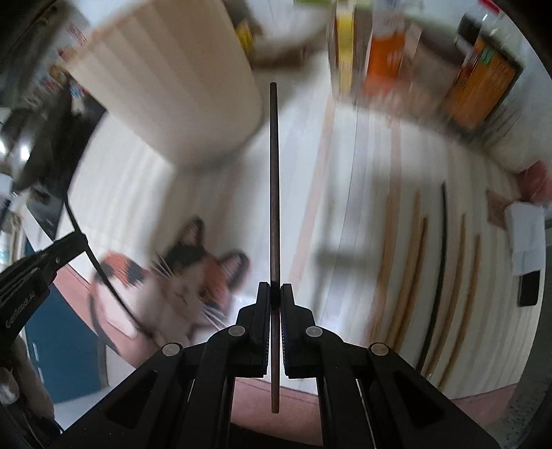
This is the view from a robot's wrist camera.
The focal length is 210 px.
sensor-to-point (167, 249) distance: 213 millimeters
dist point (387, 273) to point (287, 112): 206 millimeters
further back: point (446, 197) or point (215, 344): point (446, 197)
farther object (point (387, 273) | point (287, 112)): point (287, 112)
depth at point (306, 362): 65 millimeters
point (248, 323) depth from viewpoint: 86 millimeters
